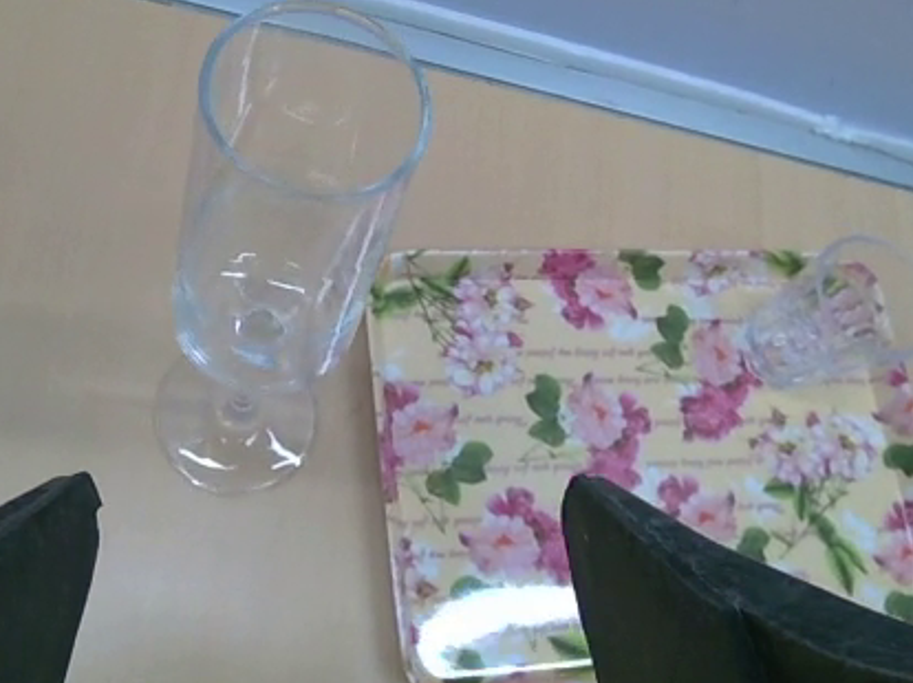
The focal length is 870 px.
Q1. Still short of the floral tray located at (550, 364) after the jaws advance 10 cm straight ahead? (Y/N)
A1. Y

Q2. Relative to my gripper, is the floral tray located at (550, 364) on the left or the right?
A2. right

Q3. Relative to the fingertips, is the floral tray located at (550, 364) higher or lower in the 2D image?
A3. higher

